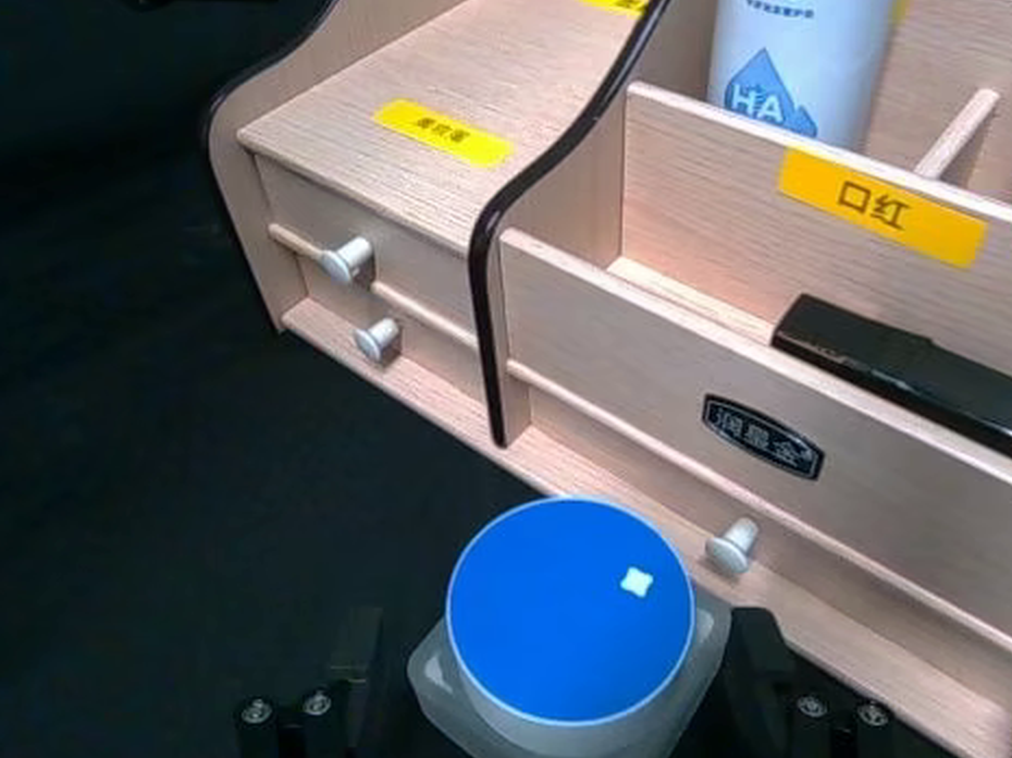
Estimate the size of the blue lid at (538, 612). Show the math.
Physical size ≈ 5.2 cm
Opposite edges: (447, 612), (693, 612)
Apparent size = 693 − 447 = 246 px
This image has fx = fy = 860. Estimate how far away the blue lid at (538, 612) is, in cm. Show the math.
Distance from the camera = focal length × physical size ÷ apparent size = 860 × 5.2 ÷ 246 = 18.2 cm
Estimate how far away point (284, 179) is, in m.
0.274
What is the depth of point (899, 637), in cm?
21.8
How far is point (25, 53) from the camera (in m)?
0.506
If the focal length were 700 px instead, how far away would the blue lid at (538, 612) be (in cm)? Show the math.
Distance from the camera = focal length × physical size ÷ apparent size = 700 × 5.2 ÷ 246 = 14.8 cm
